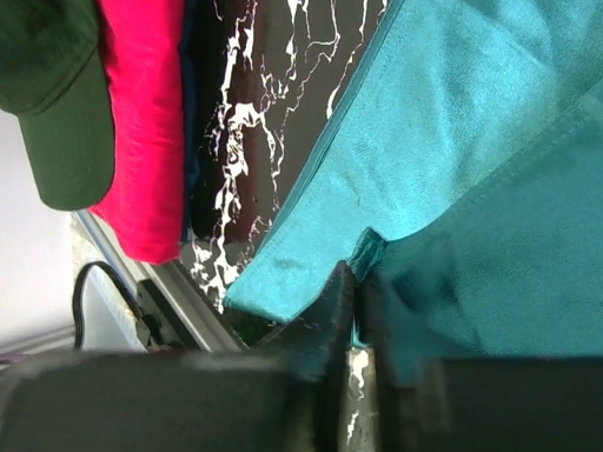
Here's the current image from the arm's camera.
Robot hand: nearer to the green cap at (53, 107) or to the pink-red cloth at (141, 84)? pink-red cloth
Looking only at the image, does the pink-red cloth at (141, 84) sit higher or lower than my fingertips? higher
